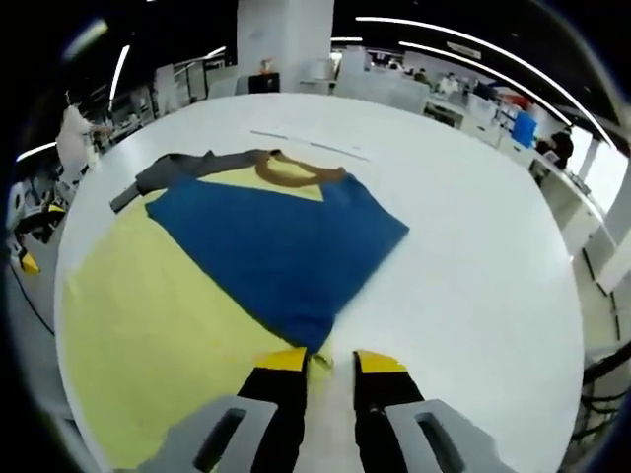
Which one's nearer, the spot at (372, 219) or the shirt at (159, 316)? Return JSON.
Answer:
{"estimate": "shirt at (159, 316)"}
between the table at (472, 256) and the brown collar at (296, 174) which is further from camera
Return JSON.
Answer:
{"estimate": "brown collar"}
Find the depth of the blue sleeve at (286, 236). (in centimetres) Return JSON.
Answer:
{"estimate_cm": 19}
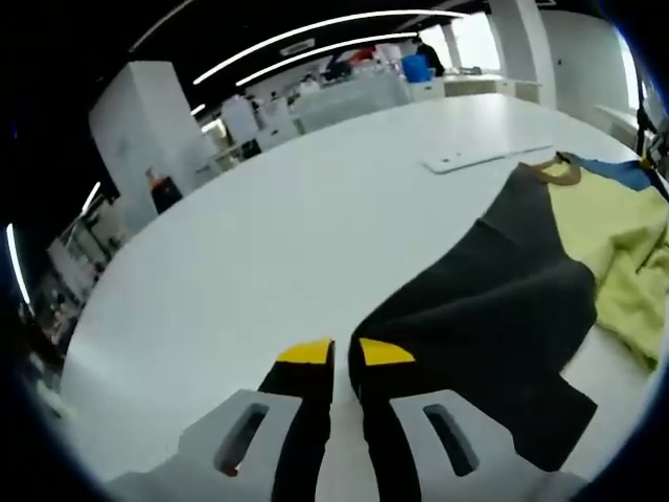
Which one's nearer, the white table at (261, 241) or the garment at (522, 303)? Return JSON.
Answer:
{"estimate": "garment"}
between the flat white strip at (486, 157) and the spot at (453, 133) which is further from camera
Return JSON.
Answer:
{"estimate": "spot at (453, 133)"}
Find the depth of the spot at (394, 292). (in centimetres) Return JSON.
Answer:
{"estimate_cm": 16}
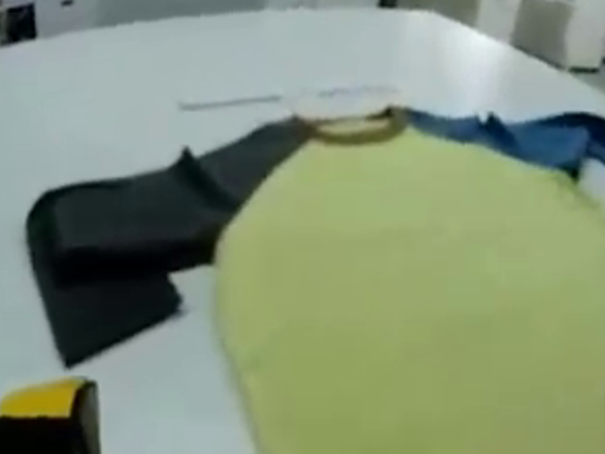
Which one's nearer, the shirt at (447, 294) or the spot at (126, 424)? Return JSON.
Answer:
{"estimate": "spot at (126, 424)"}
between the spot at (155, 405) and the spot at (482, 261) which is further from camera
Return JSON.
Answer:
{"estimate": "spot at (482, 261)"}
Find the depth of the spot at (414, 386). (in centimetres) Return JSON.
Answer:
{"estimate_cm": 22}
